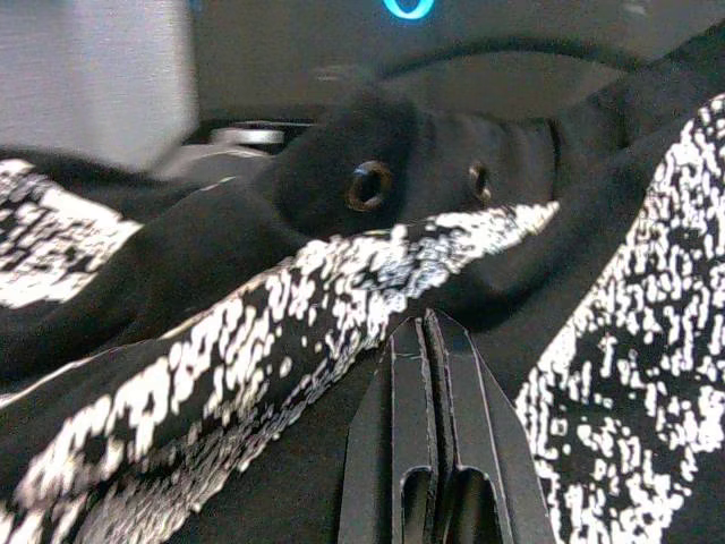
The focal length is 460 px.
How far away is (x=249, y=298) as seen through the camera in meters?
0.083

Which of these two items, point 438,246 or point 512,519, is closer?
point 512,519

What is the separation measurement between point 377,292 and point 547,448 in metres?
0.046

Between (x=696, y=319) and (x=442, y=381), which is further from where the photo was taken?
(x=696, y=319)

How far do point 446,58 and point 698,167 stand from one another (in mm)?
330

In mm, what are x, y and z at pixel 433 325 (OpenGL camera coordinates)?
(13, -10, -88)

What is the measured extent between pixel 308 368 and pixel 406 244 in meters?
0.035

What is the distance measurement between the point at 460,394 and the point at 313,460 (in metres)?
0.031

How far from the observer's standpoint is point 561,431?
0.310ft

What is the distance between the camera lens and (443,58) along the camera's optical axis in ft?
1.283

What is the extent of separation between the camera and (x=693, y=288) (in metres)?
0.108

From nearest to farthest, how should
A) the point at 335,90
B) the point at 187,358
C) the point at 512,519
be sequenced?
the point at 512,519, the point at 187,358, the point at 335,90

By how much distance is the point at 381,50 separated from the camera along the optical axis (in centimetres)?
38.3

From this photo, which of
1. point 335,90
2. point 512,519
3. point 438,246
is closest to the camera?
point 512,519

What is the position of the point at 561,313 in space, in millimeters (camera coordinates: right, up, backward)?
(44, -9, -103)

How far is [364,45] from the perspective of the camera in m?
0.380

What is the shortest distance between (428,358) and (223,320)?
3.7cm

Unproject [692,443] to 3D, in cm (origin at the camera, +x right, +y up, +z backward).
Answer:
(7.2, -3.8, -10.1)

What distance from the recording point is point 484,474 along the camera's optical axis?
0.064 m

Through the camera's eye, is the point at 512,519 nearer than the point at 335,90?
Yes

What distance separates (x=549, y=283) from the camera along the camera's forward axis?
0.346 ft

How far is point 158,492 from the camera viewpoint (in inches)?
3.34

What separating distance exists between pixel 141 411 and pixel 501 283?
77 millimetres
